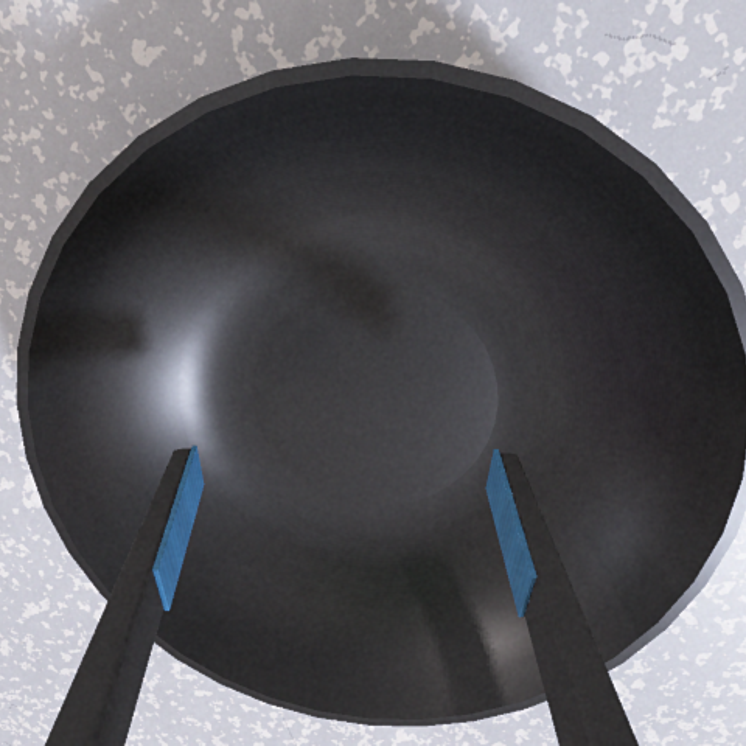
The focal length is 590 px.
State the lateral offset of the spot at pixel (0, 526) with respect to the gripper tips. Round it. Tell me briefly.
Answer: From here, 13 cm to the left.
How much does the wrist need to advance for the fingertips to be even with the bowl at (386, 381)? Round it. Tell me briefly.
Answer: About 4 cm.
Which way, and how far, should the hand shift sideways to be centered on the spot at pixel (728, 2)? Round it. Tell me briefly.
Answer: 9 cm to the right.
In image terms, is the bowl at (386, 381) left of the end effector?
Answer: No.
